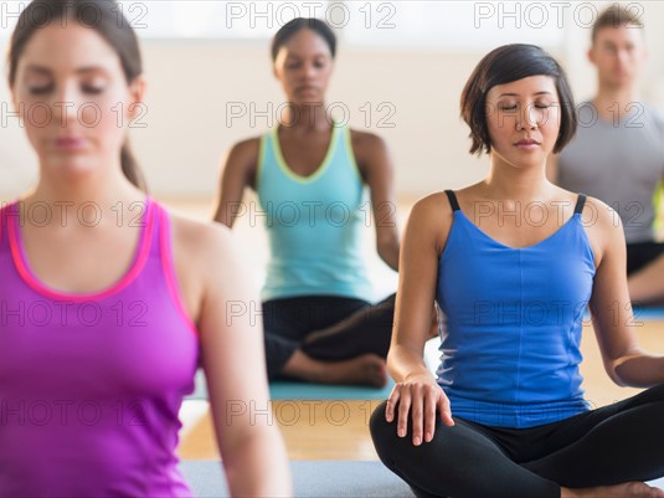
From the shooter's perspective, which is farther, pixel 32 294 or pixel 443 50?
pixel 443 50

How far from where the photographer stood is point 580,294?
13.9 ft

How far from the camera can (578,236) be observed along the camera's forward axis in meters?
4.29

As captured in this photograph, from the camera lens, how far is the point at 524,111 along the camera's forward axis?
4.19m

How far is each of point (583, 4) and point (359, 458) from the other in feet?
30.0

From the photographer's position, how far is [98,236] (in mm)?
2677

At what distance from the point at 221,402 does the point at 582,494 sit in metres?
1.65

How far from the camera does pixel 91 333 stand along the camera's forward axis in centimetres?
255

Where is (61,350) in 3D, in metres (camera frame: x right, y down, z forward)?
(-0.28, 0.11, 2.54)

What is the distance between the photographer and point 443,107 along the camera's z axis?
1407 centimetres

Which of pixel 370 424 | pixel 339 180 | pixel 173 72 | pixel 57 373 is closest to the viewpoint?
pixel 57 373

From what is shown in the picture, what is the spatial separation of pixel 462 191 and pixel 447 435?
625 mm

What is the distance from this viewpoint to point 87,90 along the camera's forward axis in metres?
2.61

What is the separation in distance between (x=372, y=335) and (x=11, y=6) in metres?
8.74

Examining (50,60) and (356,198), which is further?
(356,198)

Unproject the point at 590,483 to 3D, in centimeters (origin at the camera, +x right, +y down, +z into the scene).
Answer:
(44, 40, 416)

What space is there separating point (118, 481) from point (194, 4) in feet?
38.7

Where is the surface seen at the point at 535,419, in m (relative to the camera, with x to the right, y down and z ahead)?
(0.35, 0.29, 4.19)

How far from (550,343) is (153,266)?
66.1 inches

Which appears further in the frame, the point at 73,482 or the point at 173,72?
the point at 173,72

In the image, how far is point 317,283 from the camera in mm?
6457

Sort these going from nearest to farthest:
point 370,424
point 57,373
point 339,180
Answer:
point 57,373
point 370,424
point 339,180

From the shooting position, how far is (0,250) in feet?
8.68
